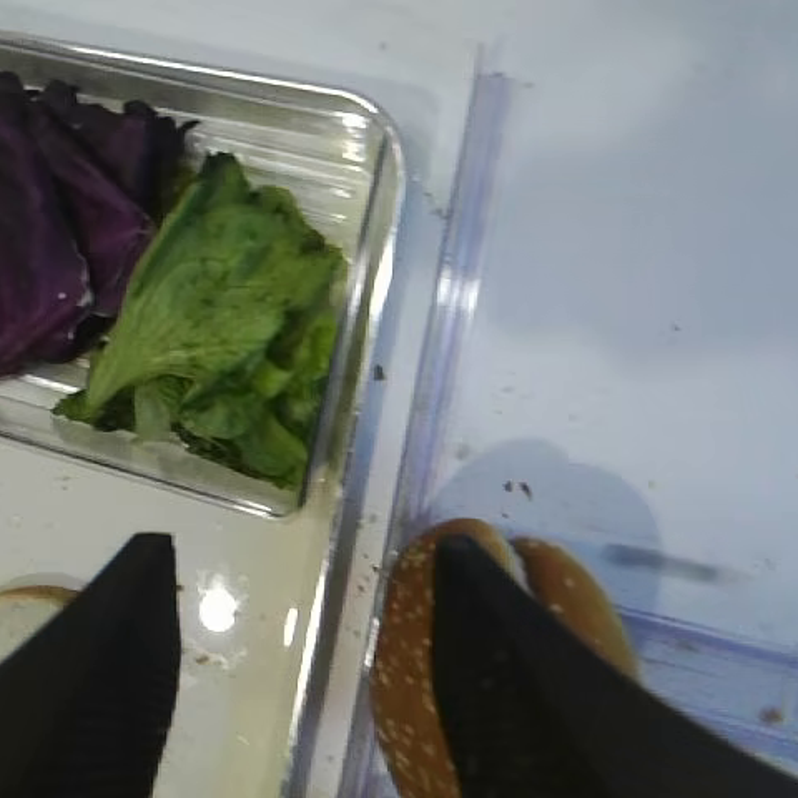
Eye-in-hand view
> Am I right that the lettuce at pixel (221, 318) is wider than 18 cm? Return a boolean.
false
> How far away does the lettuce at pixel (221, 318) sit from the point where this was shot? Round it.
Maybe 28 cm.
